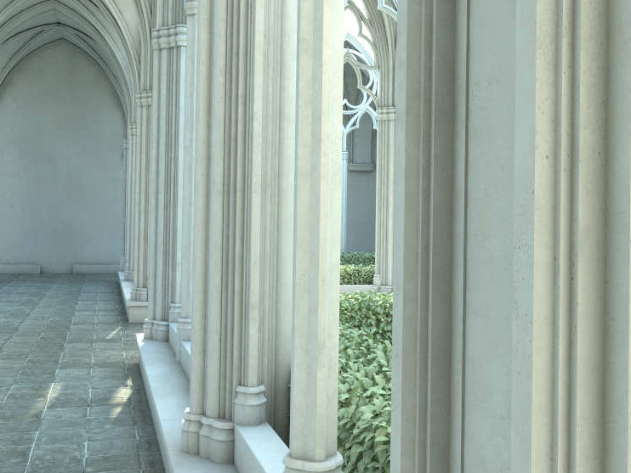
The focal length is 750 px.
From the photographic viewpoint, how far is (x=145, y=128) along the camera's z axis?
13.4 m

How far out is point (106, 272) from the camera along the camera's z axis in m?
25.4

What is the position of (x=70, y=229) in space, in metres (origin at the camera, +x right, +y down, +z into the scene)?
(-8.15, -0.23, 25.23)

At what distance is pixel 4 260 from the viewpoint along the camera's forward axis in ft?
81.1

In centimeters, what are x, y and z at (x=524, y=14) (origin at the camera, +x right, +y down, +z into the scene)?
(26, -27, 91)

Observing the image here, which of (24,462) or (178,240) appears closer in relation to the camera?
(24,462)

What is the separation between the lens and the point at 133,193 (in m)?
17.8

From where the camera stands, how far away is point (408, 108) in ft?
4.21

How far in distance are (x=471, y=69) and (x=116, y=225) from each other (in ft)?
83.3

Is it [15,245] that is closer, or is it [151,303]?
[151,303]

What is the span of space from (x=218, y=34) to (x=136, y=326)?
8963 millimetres

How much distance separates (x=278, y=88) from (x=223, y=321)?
1447mm

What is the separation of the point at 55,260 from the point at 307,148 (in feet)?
77.8

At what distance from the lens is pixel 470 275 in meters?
1.22

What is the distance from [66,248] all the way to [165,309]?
57.4ft

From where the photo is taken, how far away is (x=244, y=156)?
4.44m

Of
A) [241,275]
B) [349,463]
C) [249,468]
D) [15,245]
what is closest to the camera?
[349,463]

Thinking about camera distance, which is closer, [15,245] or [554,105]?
[554,105]

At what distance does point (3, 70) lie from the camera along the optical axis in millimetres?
23989

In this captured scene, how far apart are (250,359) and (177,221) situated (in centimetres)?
469

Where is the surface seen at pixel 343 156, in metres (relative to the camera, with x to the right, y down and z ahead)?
(0.88, -2.48, 23.30)

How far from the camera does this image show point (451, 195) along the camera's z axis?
1.28 meters

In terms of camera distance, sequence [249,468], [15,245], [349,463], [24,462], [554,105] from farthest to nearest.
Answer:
[15,245], [24,462], [249,468], [349,463], [554,105]
